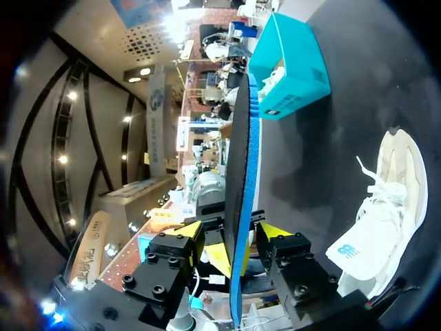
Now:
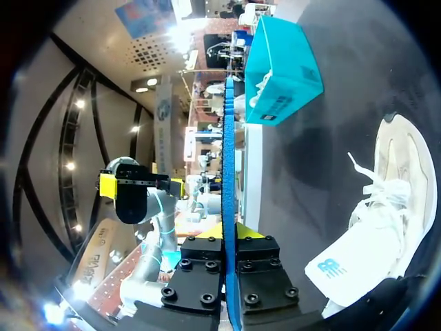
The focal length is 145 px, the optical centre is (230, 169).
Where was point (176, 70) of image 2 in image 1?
[170, 60]
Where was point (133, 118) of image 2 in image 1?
[125, 109]
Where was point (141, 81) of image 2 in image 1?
[134, 71]
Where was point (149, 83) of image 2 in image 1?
[142, 73]
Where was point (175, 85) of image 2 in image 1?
[168, 75]
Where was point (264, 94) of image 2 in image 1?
[274, 91]
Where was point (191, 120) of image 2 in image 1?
[184, 110]
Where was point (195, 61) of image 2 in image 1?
[190, 51]
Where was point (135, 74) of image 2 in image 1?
[128, 64]
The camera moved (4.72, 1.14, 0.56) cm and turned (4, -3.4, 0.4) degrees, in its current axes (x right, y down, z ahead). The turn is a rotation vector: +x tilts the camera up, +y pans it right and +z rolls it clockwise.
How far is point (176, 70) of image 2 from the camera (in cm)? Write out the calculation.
In image 1: (170, 60)
Lens distortion: too large to triangulate
Depth by eye: about 478.9 cm
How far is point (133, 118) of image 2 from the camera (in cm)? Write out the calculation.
In image 1: (125, 109)
Lens distortion: too large to triangulate
Depth by eye: about 565.0 cm
